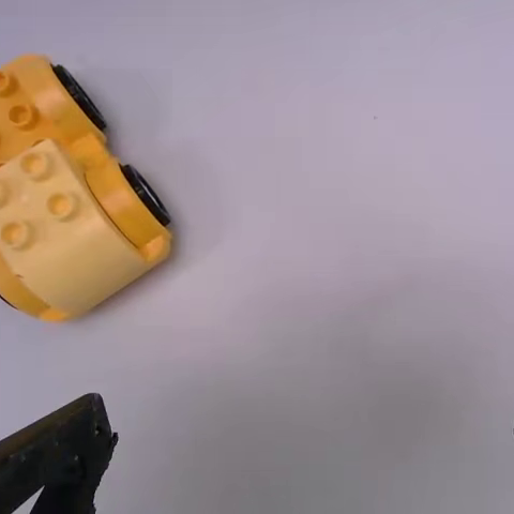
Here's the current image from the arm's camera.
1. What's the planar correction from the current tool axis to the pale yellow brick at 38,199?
8.7 centimetres to the left, 3.3 centimetres up
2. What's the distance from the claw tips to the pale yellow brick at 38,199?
10.9 centimetres
